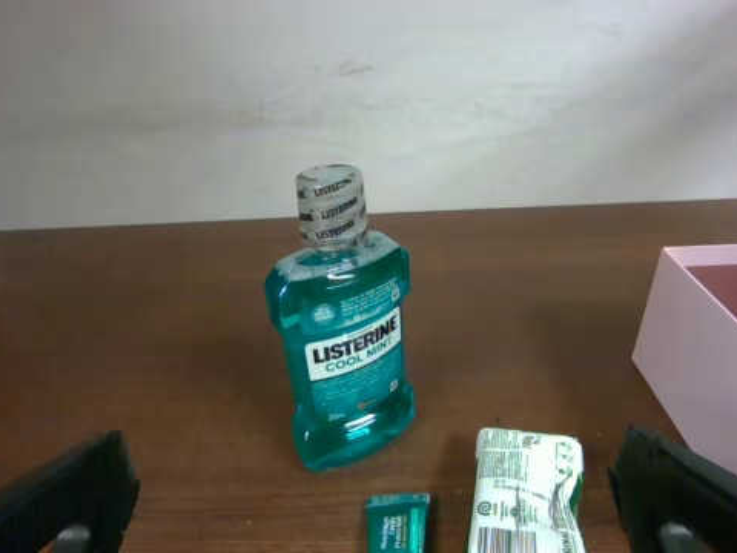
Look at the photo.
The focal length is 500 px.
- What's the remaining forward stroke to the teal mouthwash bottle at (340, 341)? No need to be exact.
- 14cm
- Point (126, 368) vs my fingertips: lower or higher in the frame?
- higher
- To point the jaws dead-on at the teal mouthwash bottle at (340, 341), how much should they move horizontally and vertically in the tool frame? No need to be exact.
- 2cm left / 7cm down
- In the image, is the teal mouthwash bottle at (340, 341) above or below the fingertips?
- above
